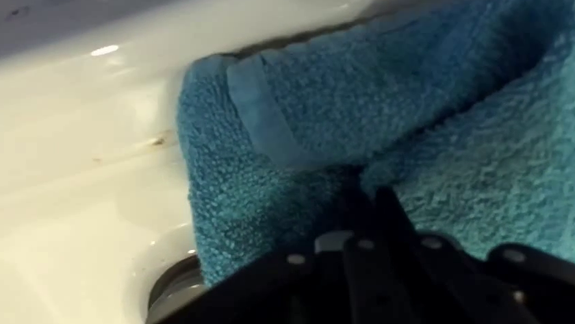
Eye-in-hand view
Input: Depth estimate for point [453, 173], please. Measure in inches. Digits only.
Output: 6.2
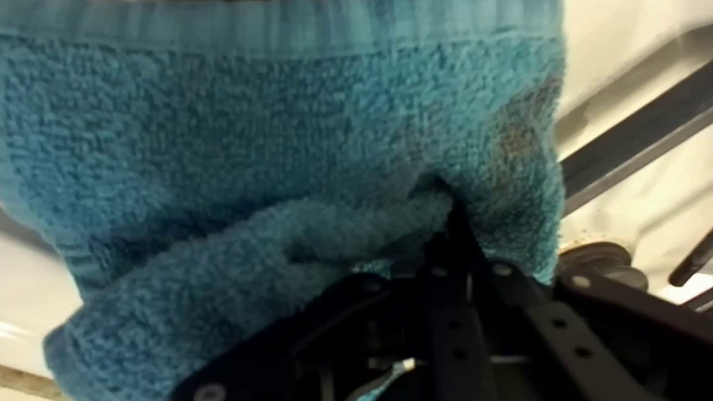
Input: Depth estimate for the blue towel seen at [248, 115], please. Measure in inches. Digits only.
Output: 4.5
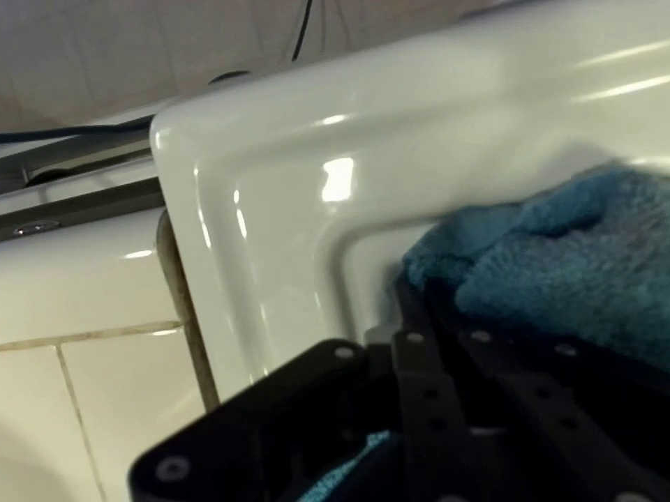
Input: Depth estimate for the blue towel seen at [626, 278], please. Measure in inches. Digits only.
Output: 5.0
